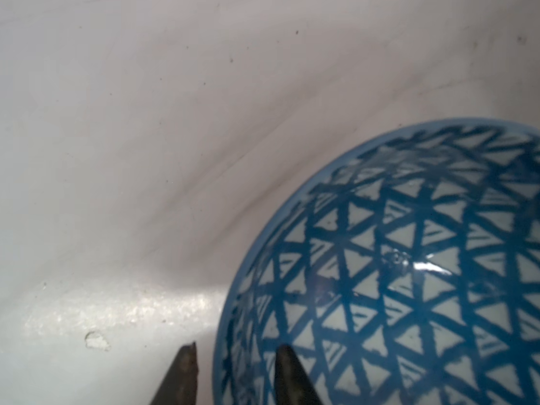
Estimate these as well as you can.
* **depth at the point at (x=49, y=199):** 11 centimetres.
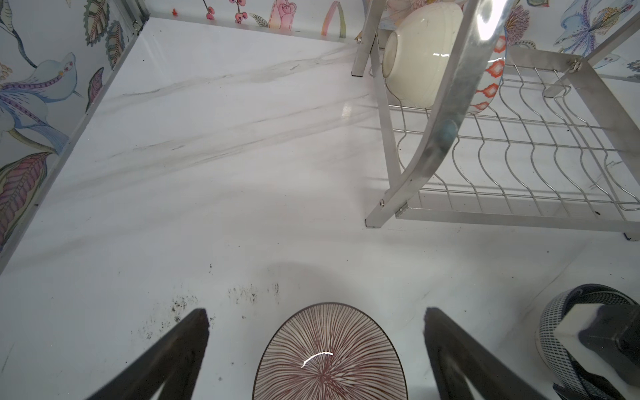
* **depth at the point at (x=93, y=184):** 27 centimetres.
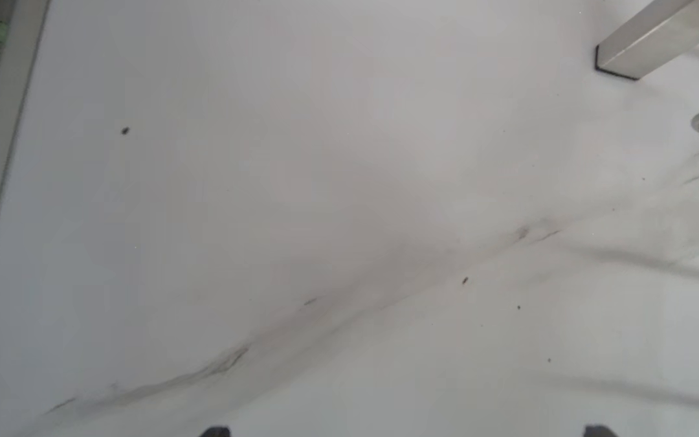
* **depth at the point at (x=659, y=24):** 13 centimetres.
